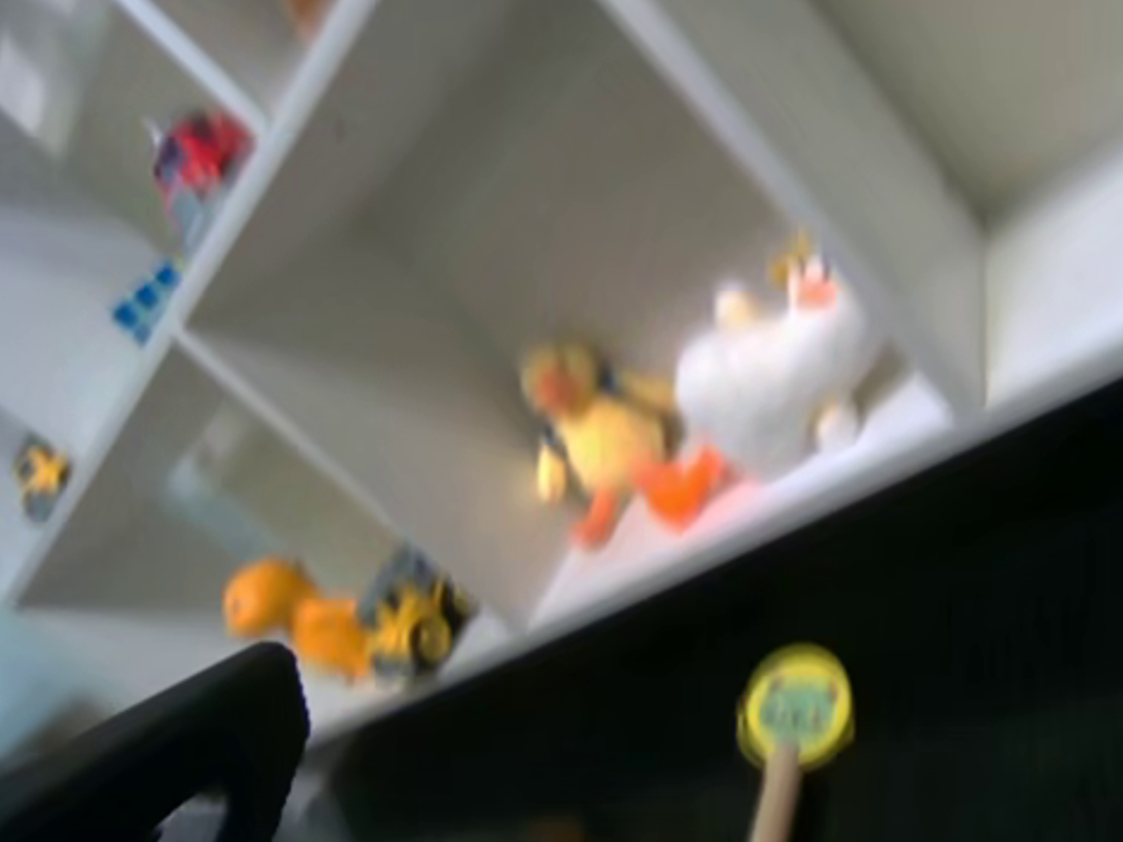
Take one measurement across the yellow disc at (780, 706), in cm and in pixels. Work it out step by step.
Physical size ≈ 5.4 cm
Edges: (741, 706), (852, 706)
Size in pixels = 852 − 741 = 111 px
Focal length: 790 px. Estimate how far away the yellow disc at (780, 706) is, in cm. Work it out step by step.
Depth = focal length × physical size / size in pixels = 790 × 5.4 / 111 = 38.4 cm
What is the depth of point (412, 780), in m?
0.698
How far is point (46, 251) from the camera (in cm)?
67.5
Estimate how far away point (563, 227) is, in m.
0.500
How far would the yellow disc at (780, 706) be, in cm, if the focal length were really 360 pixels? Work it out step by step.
Depth = focal length × physical size / size in pixels = 360 × 5.4 / 111 = 17.5 cm
